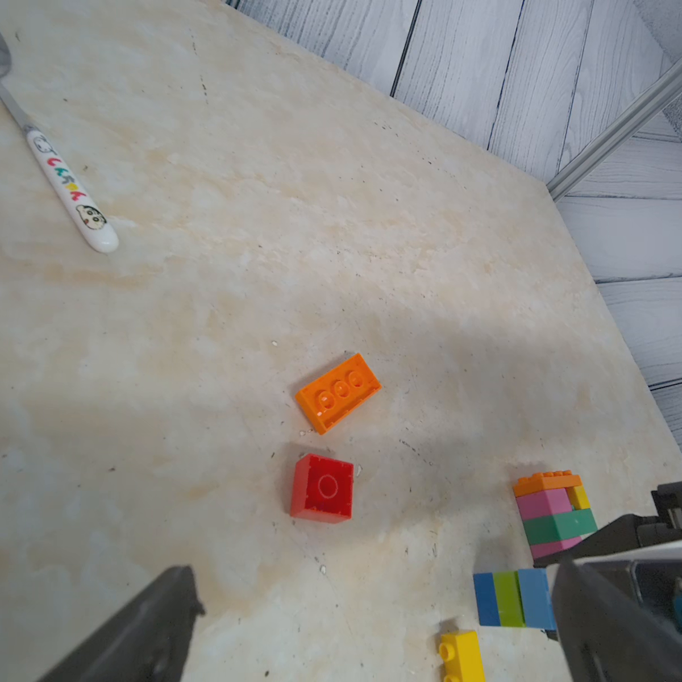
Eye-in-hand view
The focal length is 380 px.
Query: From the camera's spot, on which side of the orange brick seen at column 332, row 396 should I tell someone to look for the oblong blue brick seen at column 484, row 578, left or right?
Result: right
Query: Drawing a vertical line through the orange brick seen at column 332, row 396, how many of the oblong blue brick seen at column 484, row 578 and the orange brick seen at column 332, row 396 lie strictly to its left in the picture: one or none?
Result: none
